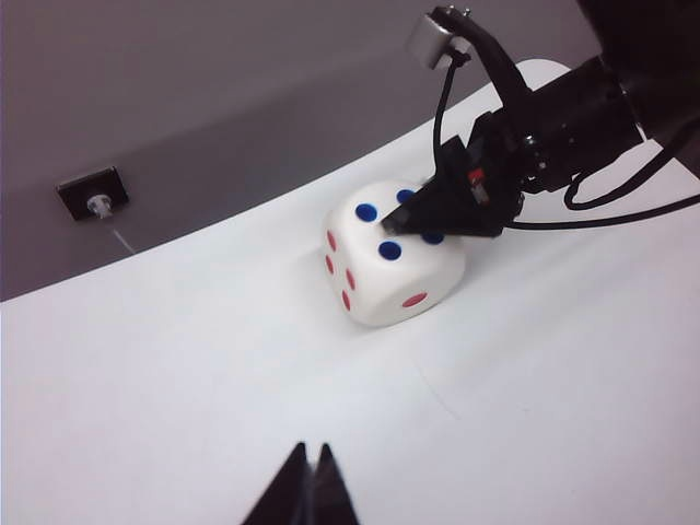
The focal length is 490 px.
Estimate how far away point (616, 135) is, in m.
0.265
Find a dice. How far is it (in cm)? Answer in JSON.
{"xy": [388, 267], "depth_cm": 33.7}
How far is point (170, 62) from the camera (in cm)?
68.1
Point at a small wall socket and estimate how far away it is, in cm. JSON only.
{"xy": [90, 193], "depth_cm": 77.5}
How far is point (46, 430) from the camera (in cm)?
32.5
